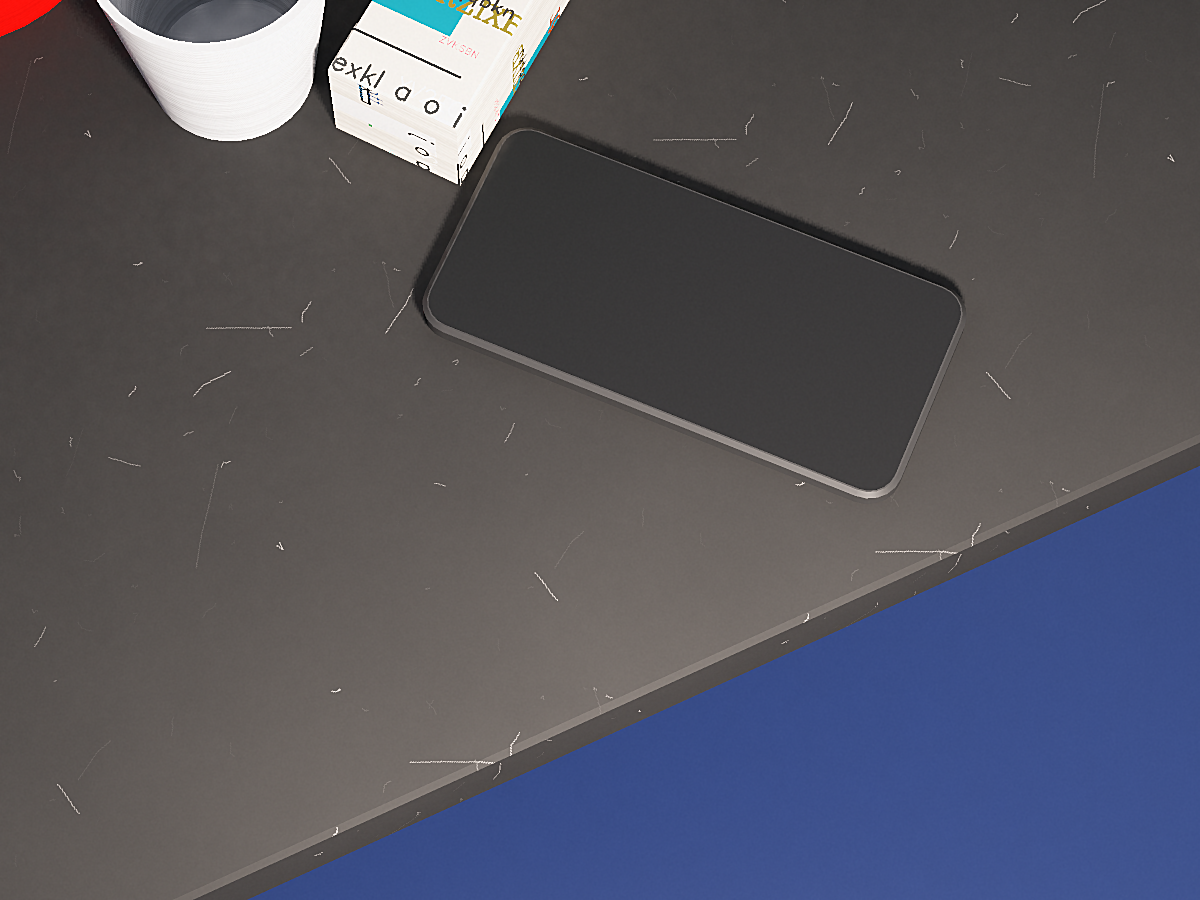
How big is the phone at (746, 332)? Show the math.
Physical size ≈ 16.0 cm
Opposite edges: (460, 219), (931, 406)
Size in the image = √((931 - 460)² + (406 - 219)²) = 507 px
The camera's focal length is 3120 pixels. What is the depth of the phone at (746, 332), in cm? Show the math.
Distance from the camera = focal length × physical size / size in the image = 3120 × 16.0 / 507 = 98.5 cm
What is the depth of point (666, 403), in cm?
96.8
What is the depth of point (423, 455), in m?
0.97
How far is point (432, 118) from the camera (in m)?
0.97
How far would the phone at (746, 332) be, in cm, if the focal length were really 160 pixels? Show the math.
Distance from the camera = focal length × physical size / size in the image = 160 × 16.0 / 507 = 5.0 cm
